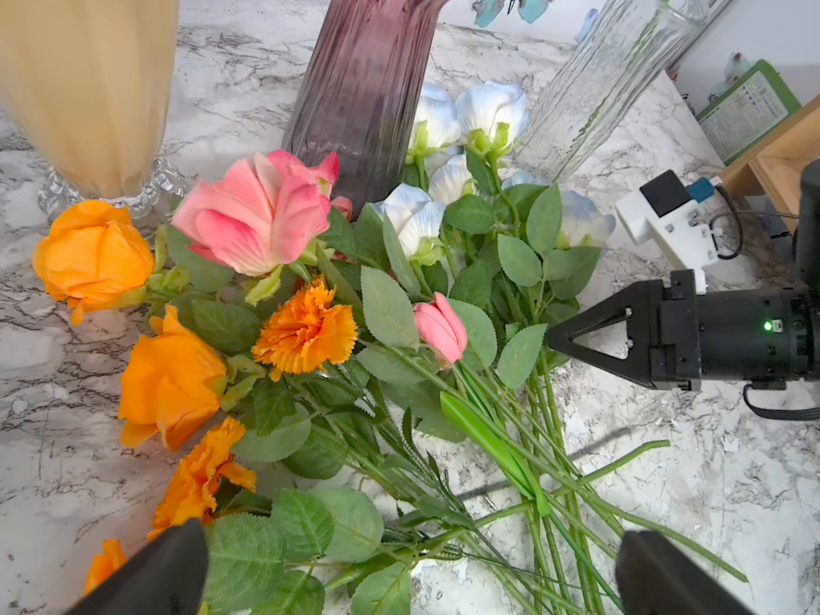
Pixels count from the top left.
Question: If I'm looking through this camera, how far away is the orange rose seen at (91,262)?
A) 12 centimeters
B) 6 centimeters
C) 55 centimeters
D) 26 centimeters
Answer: D

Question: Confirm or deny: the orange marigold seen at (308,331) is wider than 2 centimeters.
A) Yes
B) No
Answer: A

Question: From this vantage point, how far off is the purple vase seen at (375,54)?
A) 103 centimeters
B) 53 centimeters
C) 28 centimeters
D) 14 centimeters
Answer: C

